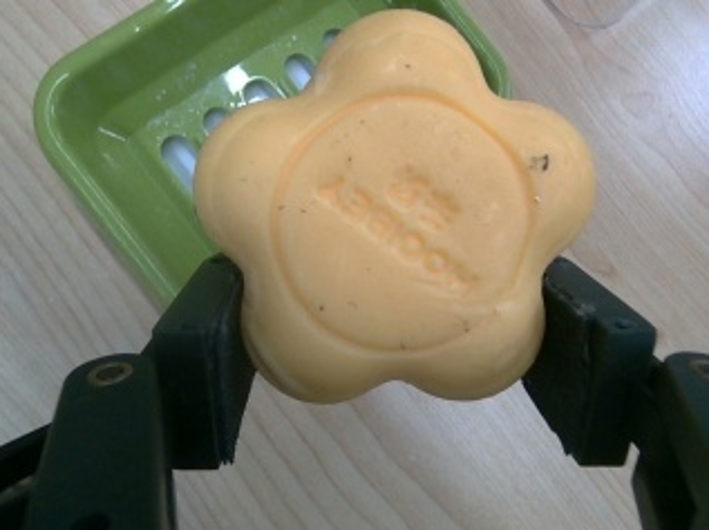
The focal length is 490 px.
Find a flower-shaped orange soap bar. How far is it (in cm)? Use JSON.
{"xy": [396, 186], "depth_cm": 6.7}
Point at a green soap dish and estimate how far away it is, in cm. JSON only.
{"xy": [200, 57], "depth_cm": 15.7}
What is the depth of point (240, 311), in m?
0.08
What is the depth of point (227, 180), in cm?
6.9
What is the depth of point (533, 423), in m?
0.17
